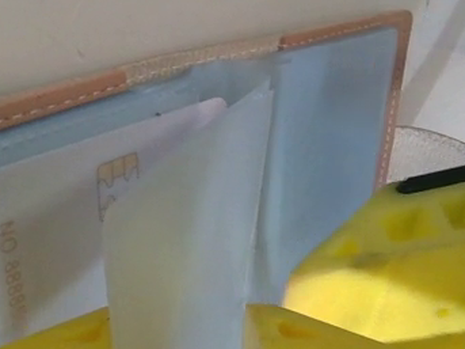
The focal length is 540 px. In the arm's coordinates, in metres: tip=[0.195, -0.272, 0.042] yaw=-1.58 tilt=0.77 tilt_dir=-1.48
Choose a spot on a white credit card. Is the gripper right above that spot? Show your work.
White credit card: pixel (37, 208)
Where the gripper would land: (185, 328)
Offset right in the image: about -0.015 m
Offset up in the image: about 0.023 m
Image right, in the arm's axes = (cos(yaw), sin(yaw)) = (cos(-1.58), sin(-1.58)) = (-0.009, -1.000)
Image up, in the arm's axes = (-sin(yaw), cos(yaw)) = (1.000, -0.009)
Move = offset right * image right + offset up * image up = -0.015 * (-0.009, -1.000) + 0.023 * (1.000, -0.009) = (0.023, 0.015) m
New position = tip + move = (0.195, -0.272) + (0.023, 0.015) = (0.218, -0.257) m
Distance to move = sqrt(0.023^2 + 0.015^2) = 0.027 m
Lined up (within 0.02 m)? 0.027 >= 0.02, so no
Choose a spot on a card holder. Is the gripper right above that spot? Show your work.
Card holder: pixel (332, 75)
Where the gripper would land: (185, 328)
Offset right in the image: about 0.072 m
Offset up in the image: about 0.029 m
Image right, in the arm's axes = (cos(yaw), sin(yaw)) = (cos(-1.58), sin(-1.58)) = (-0.009, -1.000)
Image up, in the arm's axes = (-sin(yaw), cos(yaw)) = (1.000, -0.009)
Move = offset right * image right + offset up * image up = 0.072 * (-0.009, -1.000) + 0.029 * (1.000, -0.009) = (0.028, -0.072) m
New position = tip + move = (0.195, -0.272) + (0.028, -0.072) = (0.223, -0.344) m
Distance to move = sqrt(0.028^2 + (-0.072)^2) = 0.077 m
Lined up (within 0.02 m)? 0.077 >= 0.02, so no
